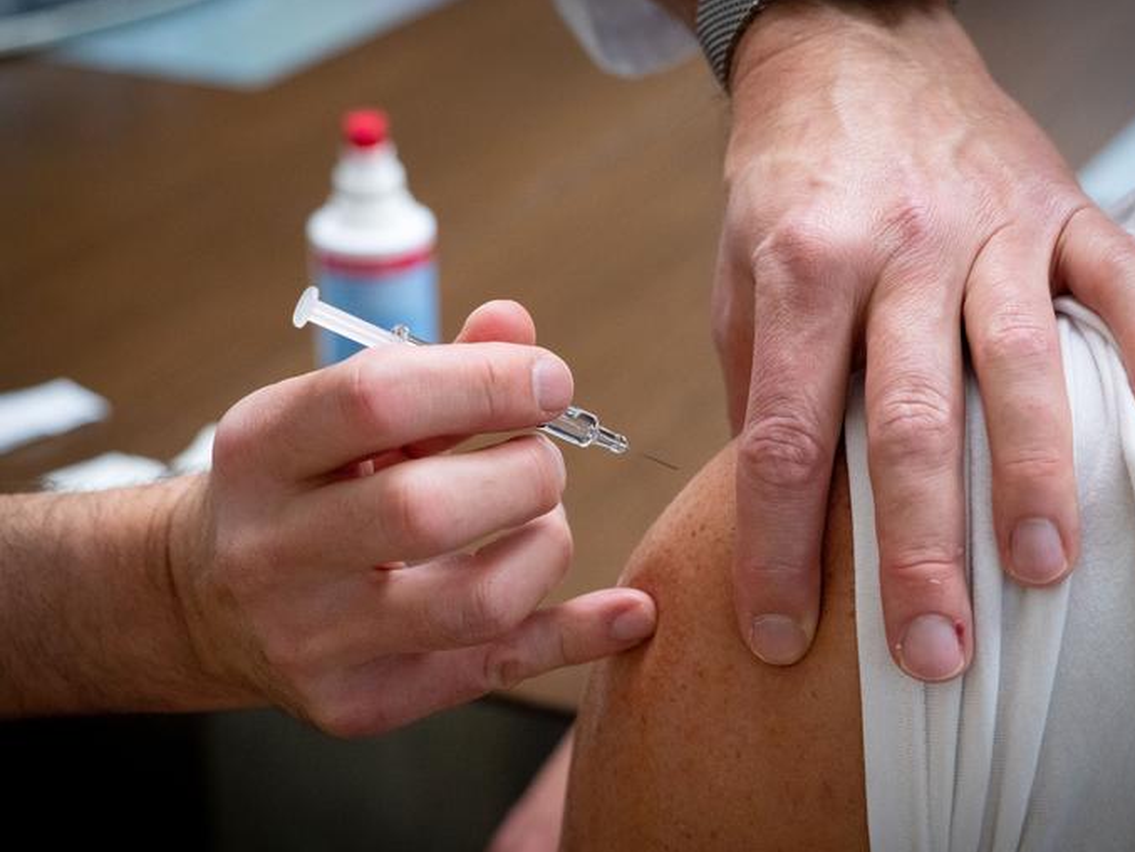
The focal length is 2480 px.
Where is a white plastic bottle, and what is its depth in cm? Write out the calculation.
Position in the image: (374, 240)
Edges: (364, 109), (381, 324)
Apparent span = sqrt((381 - 364)^2 + (324 - 109)^2) = 216 px
Actual span ≈ 9.5 cm
Distance from the camera = focal length * actual span / apparent span = 2480 * 9.5 / 216 = 109.1 cm
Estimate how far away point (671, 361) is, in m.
1.100
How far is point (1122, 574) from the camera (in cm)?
67.6
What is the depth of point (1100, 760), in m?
0.672
